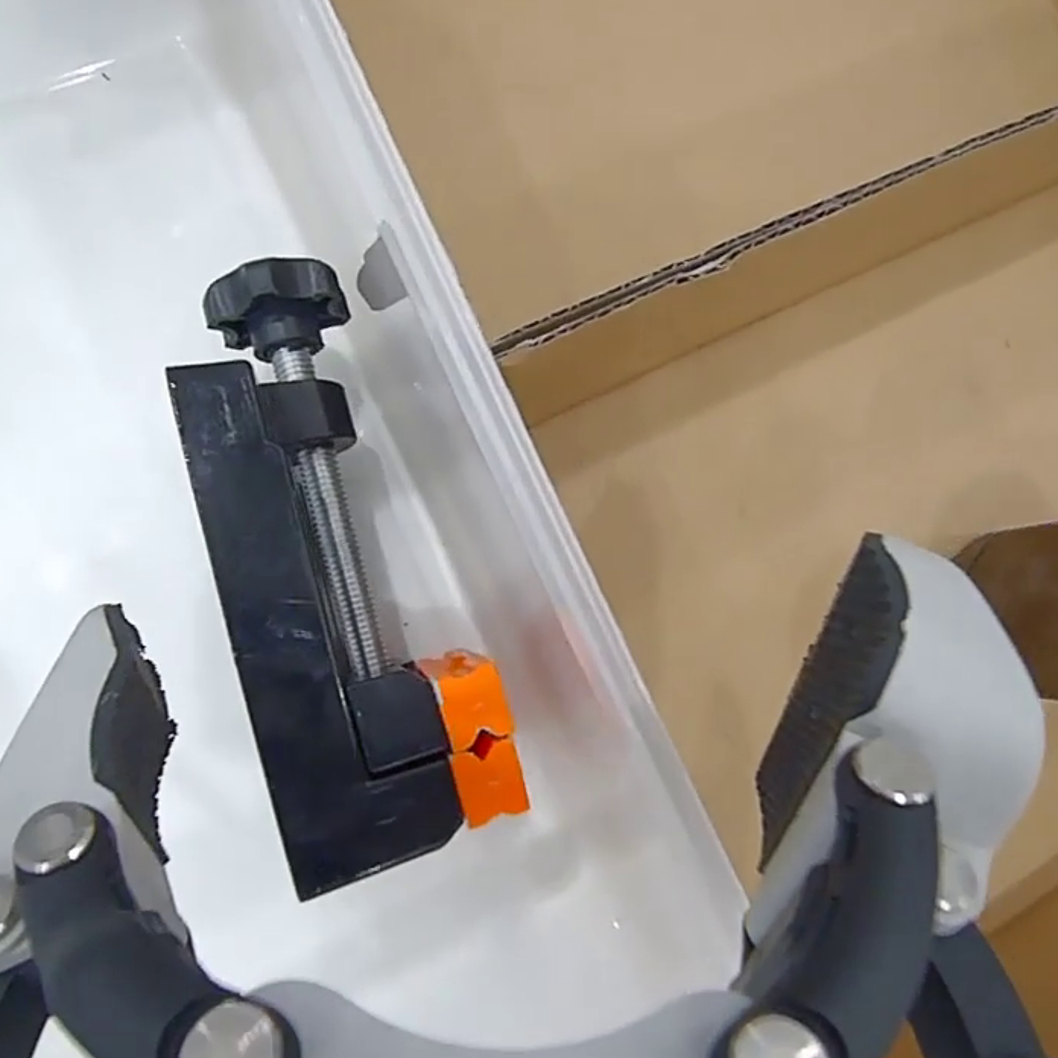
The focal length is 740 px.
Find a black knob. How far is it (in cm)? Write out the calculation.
Position in the image: (263, 307)
Endpoints: (205, 319), (344, 295)
Apparent size = √((344 − 205)² + (319 − 295)²) = 141 px
Physical size ≈ 3.2 cm
Distance = focal length × physical size ÷ apparent size = 740 × 3.2 ÷ 141 = 16.8 cm
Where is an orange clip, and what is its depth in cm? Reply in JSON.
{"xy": [479, 725], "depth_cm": 14.7}
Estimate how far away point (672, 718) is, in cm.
20.8
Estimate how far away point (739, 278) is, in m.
0.169
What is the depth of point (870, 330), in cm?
22.5
